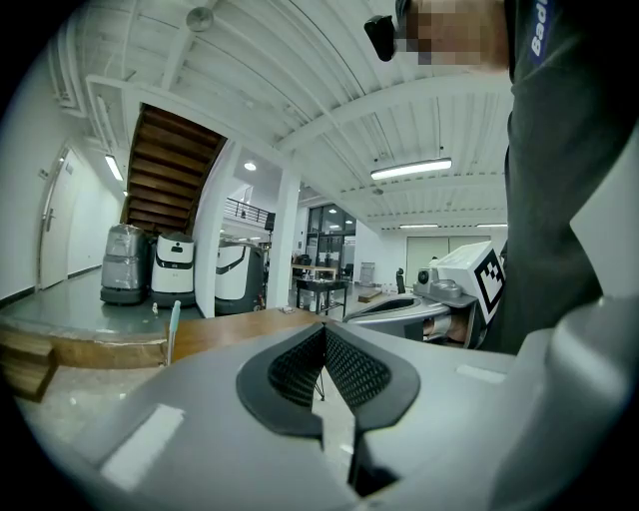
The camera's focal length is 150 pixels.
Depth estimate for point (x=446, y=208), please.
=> ~331.4cm
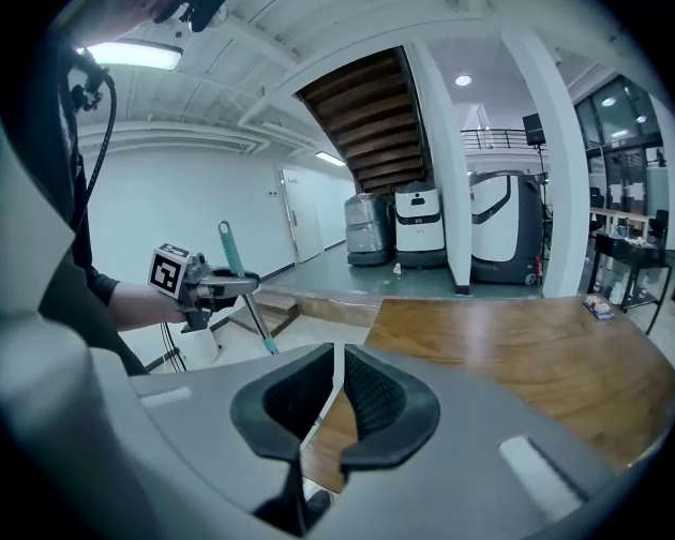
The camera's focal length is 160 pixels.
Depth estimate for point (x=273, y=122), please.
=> ~176.6cm
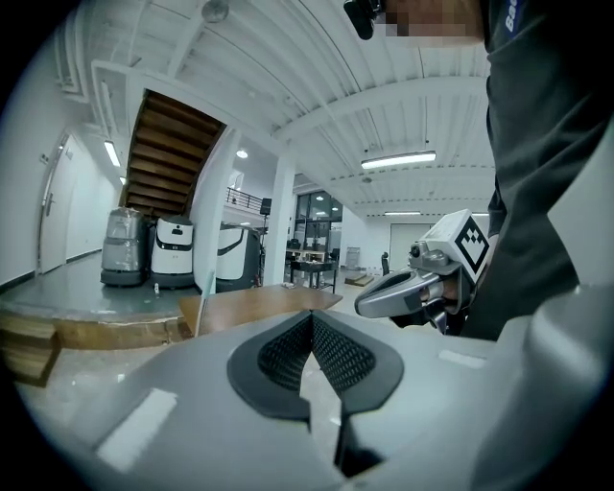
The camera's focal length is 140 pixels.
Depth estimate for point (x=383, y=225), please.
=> ~532.7cm
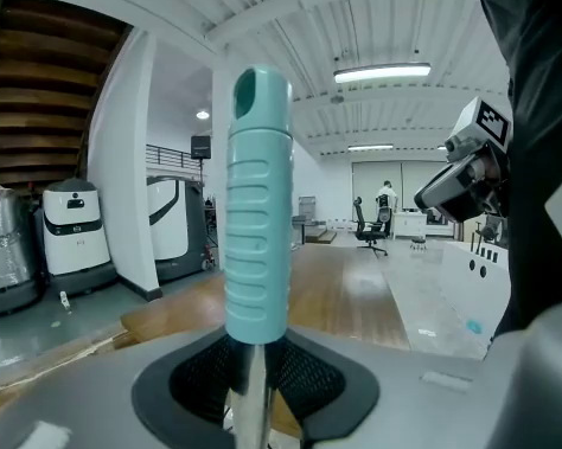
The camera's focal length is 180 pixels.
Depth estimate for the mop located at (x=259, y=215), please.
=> ~7.5cm
